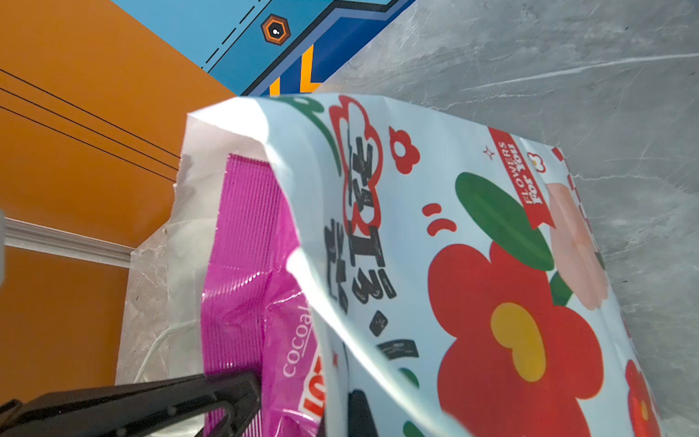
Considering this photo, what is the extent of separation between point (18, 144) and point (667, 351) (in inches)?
36.75

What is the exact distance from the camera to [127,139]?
2.016 feet

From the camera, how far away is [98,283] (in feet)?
2.613

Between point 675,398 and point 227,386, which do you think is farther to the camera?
point 675,398

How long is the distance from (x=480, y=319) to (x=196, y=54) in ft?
1.872

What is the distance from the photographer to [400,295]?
11.9 cm

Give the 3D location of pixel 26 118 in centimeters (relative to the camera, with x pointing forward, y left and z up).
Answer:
(53.8, 55.7, 16.0)

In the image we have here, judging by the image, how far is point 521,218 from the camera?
0.174 m

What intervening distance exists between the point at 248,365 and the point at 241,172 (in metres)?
0.076

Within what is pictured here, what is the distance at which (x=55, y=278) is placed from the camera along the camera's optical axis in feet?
2.425

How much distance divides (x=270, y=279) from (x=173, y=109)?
22.98 inches

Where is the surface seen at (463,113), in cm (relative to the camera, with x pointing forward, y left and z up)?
(39.3, -14.0, 12.1)

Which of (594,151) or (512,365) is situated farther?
(594,151)

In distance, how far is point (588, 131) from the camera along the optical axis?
0.307 metres

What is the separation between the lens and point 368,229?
0.398ft

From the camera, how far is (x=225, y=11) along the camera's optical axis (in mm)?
477

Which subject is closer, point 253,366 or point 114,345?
point 253,366

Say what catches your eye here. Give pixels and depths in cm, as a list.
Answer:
- magenta snack packet [248,272]: 12.8 cm
